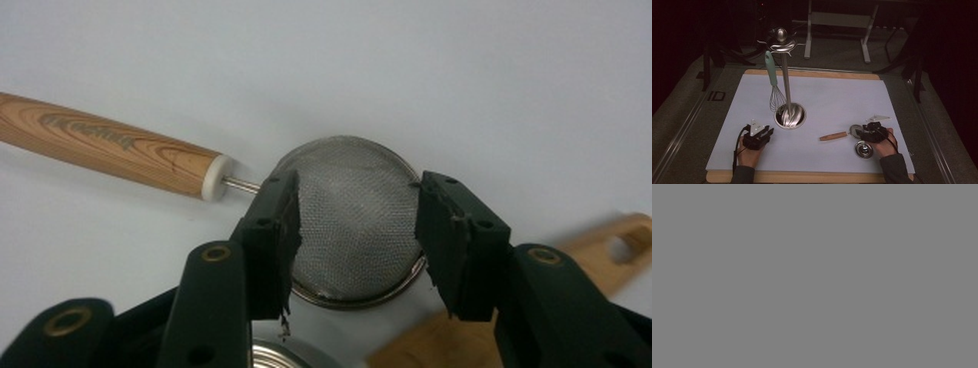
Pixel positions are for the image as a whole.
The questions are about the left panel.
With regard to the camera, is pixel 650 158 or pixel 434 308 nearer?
pixel 434 308

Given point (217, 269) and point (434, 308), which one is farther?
point (434, 308)

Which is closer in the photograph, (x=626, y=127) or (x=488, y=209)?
(x=488, y=209)

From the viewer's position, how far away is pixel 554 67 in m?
0.164

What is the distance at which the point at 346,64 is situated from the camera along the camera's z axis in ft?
0.543

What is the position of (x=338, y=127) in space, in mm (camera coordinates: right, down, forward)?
(6, -26, 152)

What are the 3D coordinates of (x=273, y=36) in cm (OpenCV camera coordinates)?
(-2.7, -7.7, 17.3)

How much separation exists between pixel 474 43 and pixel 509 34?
0.067ft

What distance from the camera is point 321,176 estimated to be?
0.126 meters

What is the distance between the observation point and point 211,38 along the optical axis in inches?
6.78

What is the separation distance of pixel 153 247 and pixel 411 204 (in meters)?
0.102

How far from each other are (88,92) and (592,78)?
245 millimetres

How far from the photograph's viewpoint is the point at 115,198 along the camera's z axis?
0.460 ft

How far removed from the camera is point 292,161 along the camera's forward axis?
0.131 meters

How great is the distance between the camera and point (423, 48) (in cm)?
16.9

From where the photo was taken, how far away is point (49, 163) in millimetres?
146

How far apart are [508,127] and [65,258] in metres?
0.195
